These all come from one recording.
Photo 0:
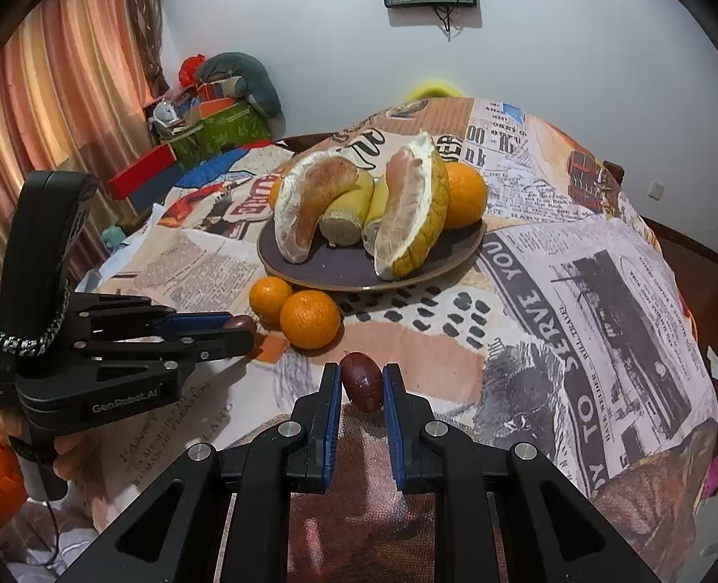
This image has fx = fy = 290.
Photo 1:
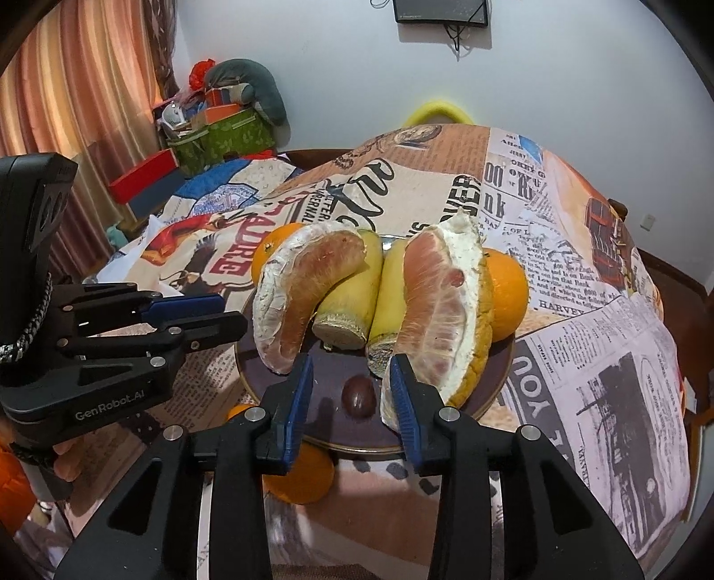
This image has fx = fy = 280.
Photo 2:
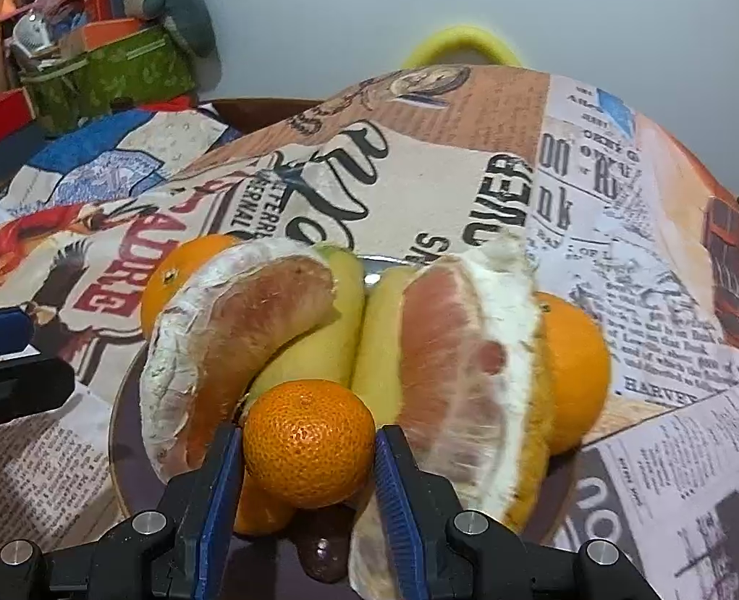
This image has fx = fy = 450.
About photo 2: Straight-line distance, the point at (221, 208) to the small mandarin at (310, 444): 9.1 inches.
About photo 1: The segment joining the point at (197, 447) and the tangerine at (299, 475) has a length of 2.4 inches.
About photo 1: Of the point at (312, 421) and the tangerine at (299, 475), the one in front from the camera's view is the tangerine at (299, 475).
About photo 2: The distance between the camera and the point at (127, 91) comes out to 47.3 inches.
